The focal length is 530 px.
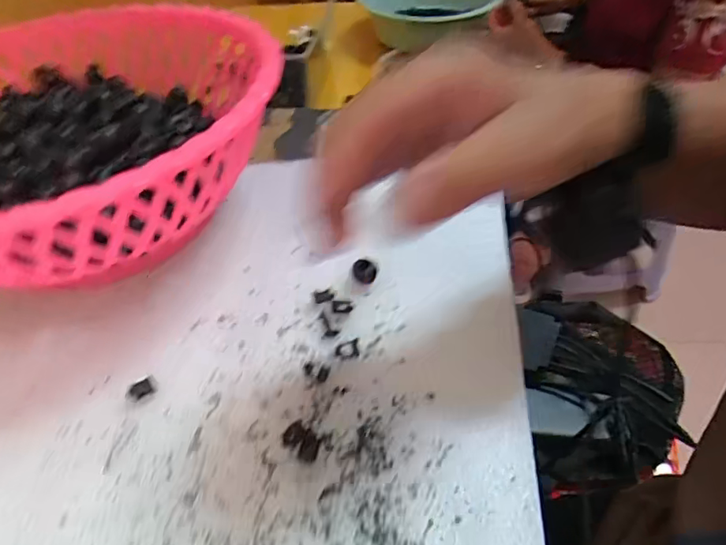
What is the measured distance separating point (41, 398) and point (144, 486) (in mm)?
91

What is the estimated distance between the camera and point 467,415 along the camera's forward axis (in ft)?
0.951

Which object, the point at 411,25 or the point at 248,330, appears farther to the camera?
the point at 411,25

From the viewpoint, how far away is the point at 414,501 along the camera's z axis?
0.849 feet

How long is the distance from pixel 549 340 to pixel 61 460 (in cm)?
51.7

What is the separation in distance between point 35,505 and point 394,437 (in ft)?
0.603

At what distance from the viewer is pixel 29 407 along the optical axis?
0.998 ft

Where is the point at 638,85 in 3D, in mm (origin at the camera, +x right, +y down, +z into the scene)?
(124, -84, 242)

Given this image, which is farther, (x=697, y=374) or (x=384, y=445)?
(x=697, y=374)

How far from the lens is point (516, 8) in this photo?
0.970m

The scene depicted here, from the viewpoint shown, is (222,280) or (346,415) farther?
(222,280)

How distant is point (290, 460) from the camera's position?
10.89 inches

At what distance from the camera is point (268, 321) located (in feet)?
1.118

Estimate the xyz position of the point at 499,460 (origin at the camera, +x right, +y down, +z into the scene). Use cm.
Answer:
(6.9, 9.5, 27.0)

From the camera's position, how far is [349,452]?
10.89 inches

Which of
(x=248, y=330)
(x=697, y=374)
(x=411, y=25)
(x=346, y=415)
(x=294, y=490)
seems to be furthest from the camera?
(x=411, y=25)

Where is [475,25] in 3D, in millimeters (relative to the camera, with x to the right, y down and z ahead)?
(234, -513, 1111)

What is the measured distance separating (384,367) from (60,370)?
19.5 cm

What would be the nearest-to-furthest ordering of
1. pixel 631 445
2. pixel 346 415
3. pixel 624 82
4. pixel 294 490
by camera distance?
1. pixel 624 82
2. pixel 294 490
3. pixel 346 415
4. pixel 631 445

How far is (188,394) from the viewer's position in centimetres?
30.4

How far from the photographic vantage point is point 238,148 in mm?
314

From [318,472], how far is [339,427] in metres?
0.026
